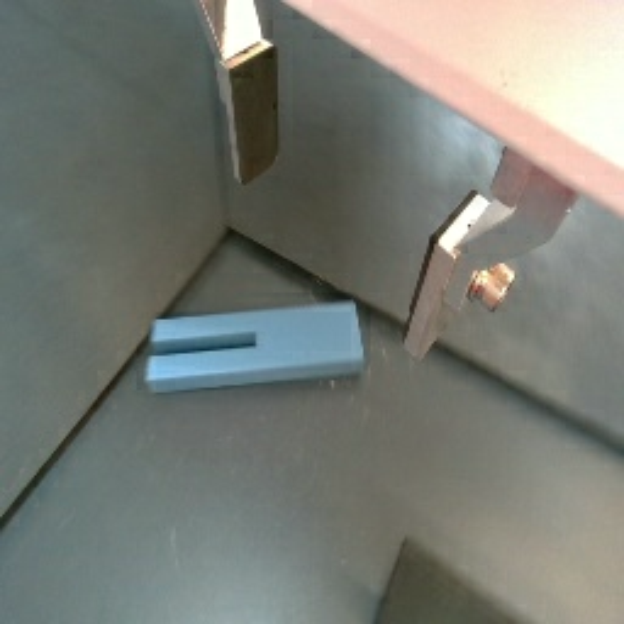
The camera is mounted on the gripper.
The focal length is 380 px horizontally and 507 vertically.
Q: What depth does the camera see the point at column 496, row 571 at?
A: The depth is 8.5 inches.
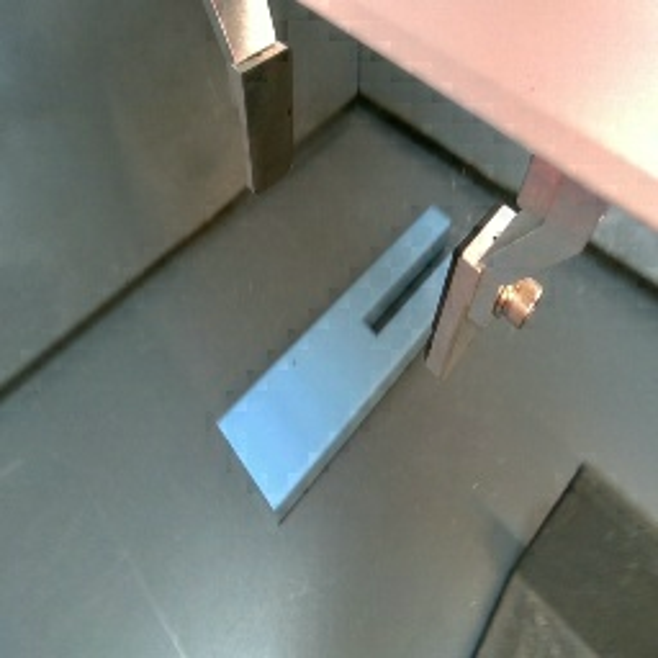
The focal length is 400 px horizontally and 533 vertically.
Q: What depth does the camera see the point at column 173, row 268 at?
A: The depth is 9.1 inches.
